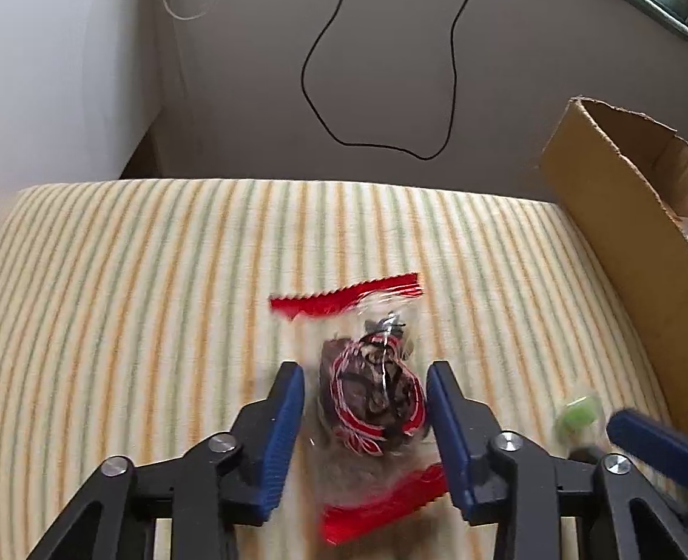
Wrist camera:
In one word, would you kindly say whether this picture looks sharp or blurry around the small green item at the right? Blurry
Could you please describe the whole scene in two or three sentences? A clear packet with red ends and dark contents sits between the blue-tipped fingers of a black gripper, over a cream surface with orange and green stripes. A small green item lies to the right, partly behind another blue-tipped part, and an open cardboard box stands at the right edge. Behind the striped surface is a plain greyish backdrop with a dark cable hanging in a loop.
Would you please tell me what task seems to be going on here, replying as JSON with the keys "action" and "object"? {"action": "grasping", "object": "clear packet with red ends"}
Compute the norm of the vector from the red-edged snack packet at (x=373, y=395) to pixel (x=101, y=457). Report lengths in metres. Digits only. 0.100
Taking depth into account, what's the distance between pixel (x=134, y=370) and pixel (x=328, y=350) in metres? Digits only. 0.076
